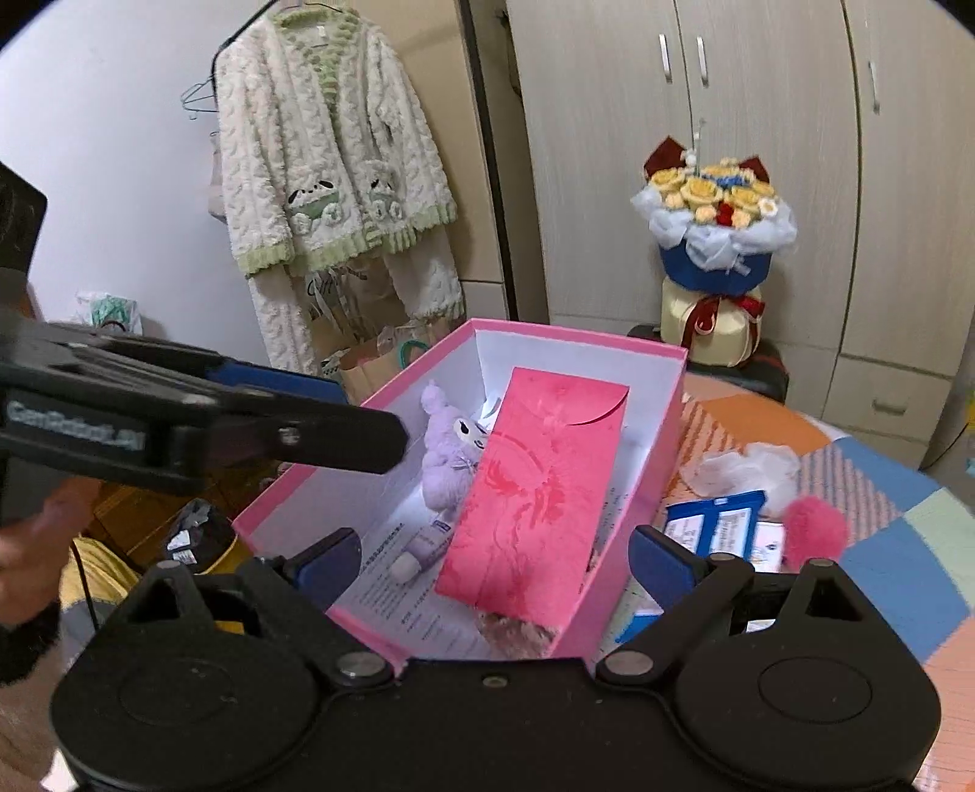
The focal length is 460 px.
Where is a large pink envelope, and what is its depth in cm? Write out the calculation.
Position in the image: (537, 488)
Edges: (474, 476), (602, 512)
Apparent size = sqrt((602 - 474)^2 + (512 - 476)^2) = 133 px
Real size ≈ 9.1 cm
Distance from the camera = focal length * real size / apparent size = 460 * 9.1 / 133 = 31.5 cm
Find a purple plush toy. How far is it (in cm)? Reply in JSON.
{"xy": [448, 451], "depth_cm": 35.2}
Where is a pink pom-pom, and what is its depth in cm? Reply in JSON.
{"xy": [814, 530], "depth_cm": 25.5}
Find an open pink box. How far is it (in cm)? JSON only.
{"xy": [662, 427], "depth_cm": 27.0}
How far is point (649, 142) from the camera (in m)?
0.739
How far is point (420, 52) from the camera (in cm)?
86.3
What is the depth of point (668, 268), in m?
0.675
